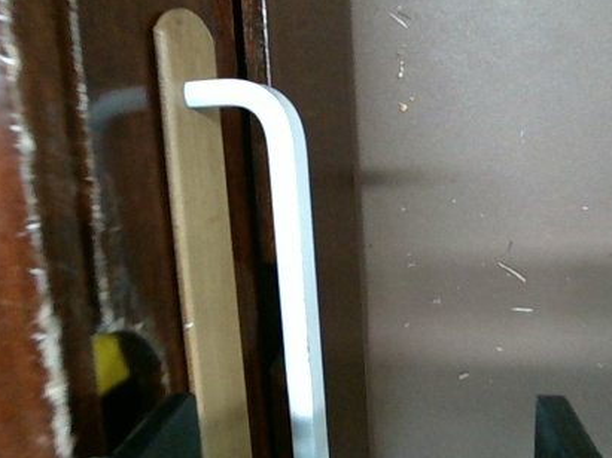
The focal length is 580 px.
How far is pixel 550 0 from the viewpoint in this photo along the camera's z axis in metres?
0.27

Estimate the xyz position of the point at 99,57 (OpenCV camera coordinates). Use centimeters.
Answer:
(-4.6, -3.9, 13.6)

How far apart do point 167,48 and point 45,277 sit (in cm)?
6.6

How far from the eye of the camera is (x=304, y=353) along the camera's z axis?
0.17 metres

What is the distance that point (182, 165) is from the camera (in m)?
0.16

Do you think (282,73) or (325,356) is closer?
(282,73)

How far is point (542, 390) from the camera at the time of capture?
30.0 centimetres

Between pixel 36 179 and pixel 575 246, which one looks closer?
pixel 36 179

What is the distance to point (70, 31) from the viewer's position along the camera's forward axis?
5.10 inches

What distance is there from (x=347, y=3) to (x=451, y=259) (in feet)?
0.49

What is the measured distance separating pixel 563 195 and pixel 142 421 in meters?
0.23

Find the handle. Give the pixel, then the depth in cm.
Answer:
[297, 299], 16.8 cm

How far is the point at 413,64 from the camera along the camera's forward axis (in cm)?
29.6

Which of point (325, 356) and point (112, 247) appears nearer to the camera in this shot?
point (112, 247)

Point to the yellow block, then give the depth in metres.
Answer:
[110,362], 0.140 metres

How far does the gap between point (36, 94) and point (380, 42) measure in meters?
0.21

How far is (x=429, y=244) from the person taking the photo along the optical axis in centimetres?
30.9

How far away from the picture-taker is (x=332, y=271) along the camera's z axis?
26.4 centimetres

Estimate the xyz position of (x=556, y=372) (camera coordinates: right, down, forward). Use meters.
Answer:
(0.134, 0.077, 0.296)
